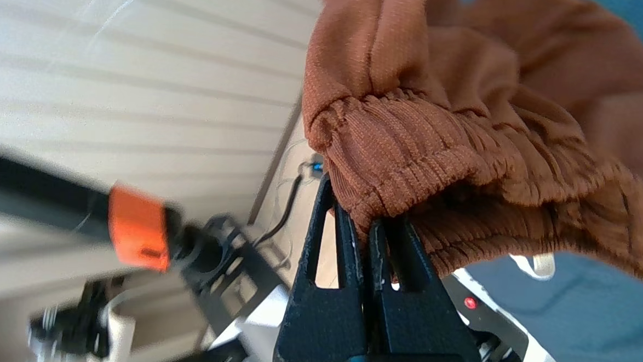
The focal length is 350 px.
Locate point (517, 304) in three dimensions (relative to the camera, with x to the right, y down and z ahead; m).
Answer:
(0.248, 0.156, 0.439)

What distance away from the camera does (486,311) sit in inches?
32.18

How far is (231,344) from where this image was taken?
321 mm

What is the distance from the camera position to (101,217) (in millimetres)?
528

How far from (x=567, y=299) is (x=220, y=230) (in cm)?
59.0

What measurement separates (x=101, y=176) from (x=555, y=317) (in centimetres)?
144.5

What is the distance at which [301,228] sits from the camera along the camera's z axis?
5.683 ft

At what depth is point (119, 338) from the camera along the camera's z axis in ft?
4.15

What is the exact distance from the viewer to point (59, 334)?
3.890 feet

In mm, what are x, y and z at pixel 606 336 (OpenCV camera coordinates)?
(294, 161, 357)

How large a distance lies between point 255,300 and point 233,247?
0.413 feet

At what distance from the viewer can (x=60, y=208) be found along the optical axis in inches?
19.31

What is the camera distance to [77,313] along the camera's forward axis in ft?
4.17

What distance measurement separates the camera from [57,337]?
1.18m

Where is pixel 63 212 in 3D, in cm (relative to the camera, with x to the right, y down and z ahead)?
(-36.3, 4.4, 49.4)
